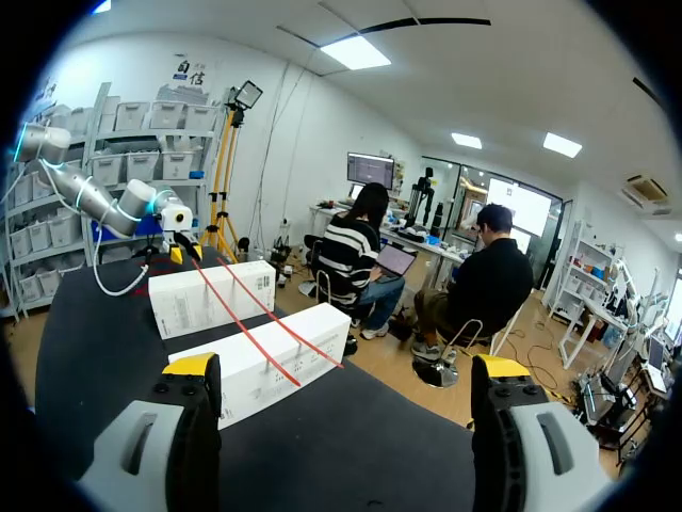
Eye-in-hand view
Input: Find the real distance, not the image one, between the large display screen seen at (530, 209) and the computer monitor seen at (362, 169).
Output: Close to 1.835 metres.
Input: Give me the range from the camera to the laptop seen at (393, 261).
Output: About 1.622 metres from the camera.
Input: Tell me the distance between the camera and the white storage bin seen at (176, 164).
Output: 1.259 metres, roughly.
